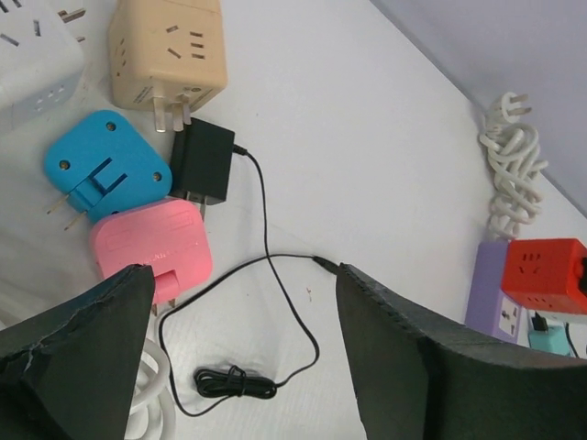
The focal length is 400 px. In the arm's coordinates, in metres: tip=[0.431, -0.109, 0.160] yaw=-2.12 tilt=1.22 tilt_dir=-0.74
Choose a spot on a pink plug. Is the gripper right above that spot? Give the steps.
Pink plug: pixel (154, 236)
Where the gripper would land: (172, 296)
Error right in the picture: about -0.014 m
Error up in the picture: about 0.034 m
Picture right, in the arm's axes = (cos(yaw), sin(yaw)) = (cos(-2.12), sin(-2.12)) = (-0.522, -0.853)
Picture up, in the arm's axes = (-sin(yaw), cos(yaw)) = (0.853, -0.522)
Move = error right * picture right + error up * picture up = -0.014 * (-0.522, -0.853) + 0.034 * (0.853, -0.522) = (0.036, -0.006) m
Target = tip + move = (0.431, -0.109) + (0.036, -0.006) = (0.467, -0.115) m
Length of the move = sqrt(0.036^2 + (-0.006)^2) = 0.036 m
Lined up (within 0.02 m)? 0.036 >= 0.02, so no
